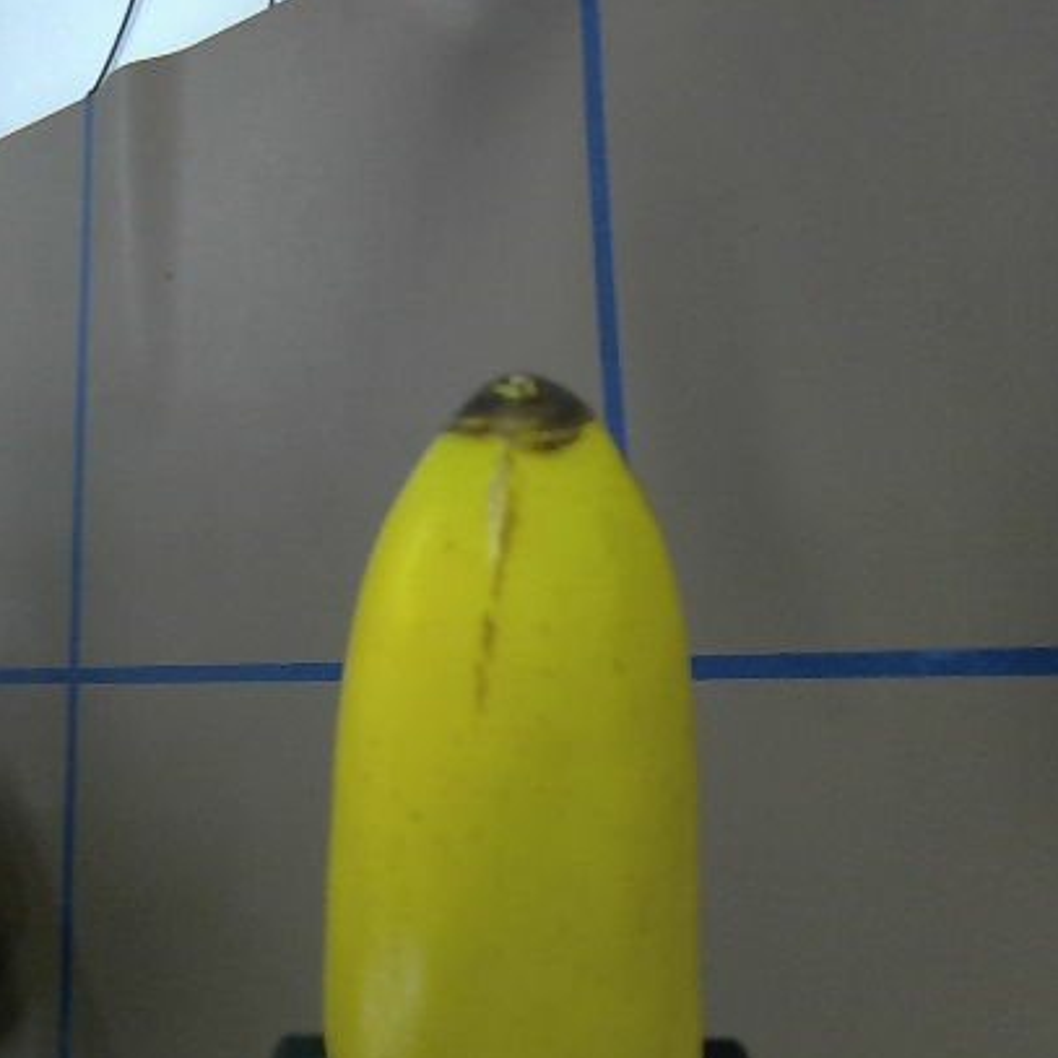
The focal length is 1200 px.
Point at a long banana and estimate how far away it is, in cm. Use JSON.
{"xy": [513, 924], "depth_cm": 11.4}
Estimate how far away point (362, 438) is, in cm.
63.8
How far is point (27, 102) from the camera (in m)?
1.024
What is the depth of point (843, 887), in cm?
45.6
